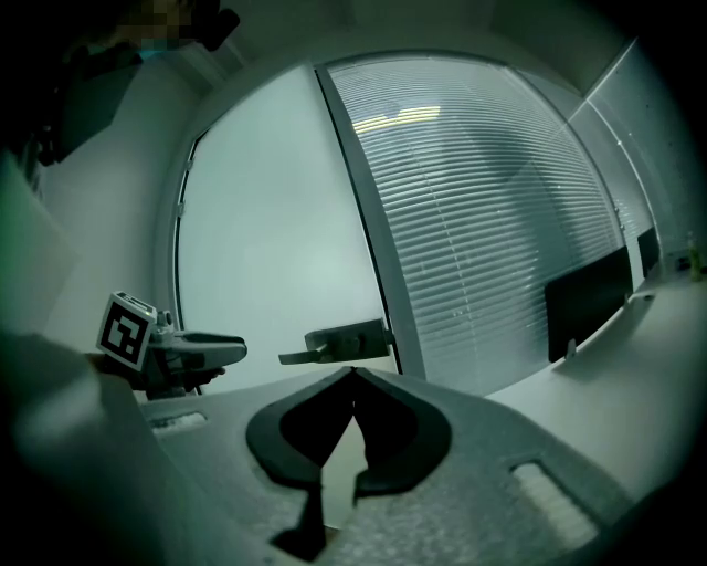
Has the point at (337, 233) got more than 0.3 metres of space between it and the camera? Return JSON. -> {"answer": true}
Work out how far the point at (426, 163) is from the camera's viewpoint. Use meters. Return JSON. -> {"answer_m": 0.402}
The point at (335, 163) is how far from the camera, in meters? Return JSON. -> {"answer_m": 0.439}
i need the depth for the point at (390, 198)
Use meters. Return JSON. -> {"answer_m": 0.411}
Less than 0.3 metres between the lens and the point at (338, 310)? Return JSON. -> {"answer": false}
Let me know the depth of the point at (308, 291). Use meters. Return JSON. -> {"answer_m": 0.430}
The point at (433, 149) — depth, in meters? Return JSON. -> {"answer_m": 0.401}
